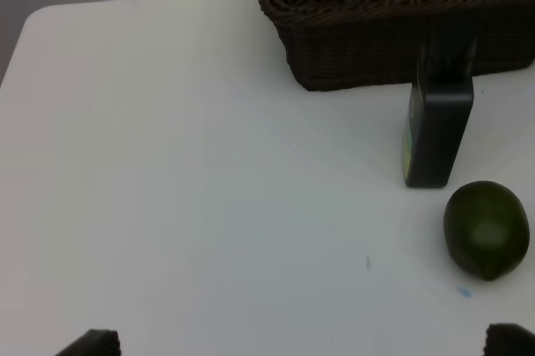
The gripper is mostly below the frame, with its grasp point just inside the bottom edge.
1. would 0.2 m of forward travel leave the gripper short of the dark green bottle near [439, 131]
(Y/N)
Y
2. How far would my fingertips travel in a straight line to get to the green fruit near [486, 228], in m? Reply in plain English.
That's about 0.279 m.
3. lateral delta fingertips to the dark green bottle near [439, 131]
Report lengths in m. Reply in plain English.
Approximately 0.109 m right.
